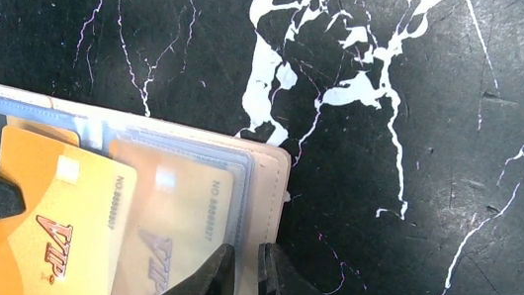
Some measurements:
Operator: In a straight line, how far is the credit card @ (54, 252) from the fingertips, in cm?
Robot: 8.6 cm
